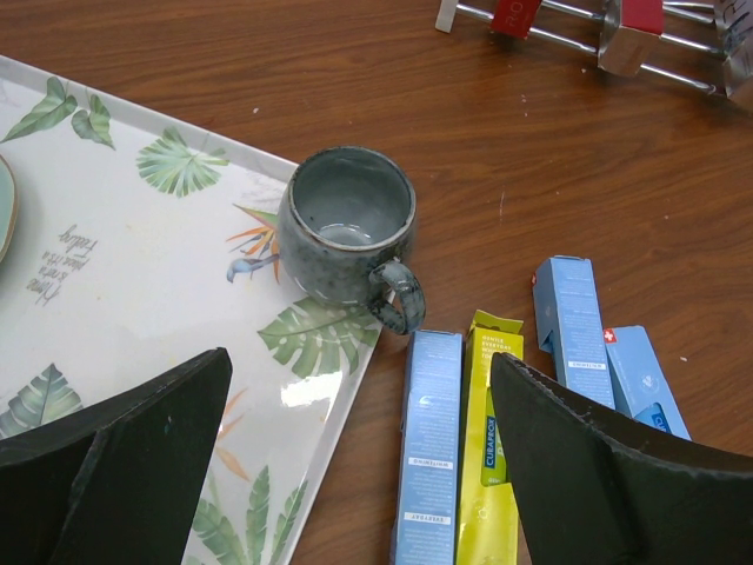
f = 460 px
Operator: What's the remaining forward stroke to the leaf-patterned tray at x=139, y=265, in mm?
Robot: About 157 millimetres
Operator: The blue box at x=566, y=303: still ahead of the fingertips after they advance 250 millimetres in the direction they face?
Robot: No
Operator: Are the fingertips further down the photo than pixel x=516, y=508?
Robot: No
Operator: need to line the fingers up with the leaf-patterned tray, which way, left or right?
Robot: Left
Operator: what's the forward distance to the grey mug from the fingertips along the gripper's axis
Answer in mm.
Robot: About 199 millimetres
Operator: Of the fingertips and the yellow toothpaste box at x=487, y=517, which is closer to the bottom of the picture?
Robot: The yellow toothpaste box at x=487, y=517
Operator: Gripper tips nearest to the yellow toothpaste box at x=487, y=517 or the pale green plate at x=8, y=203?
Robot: The yellow toothpaste box
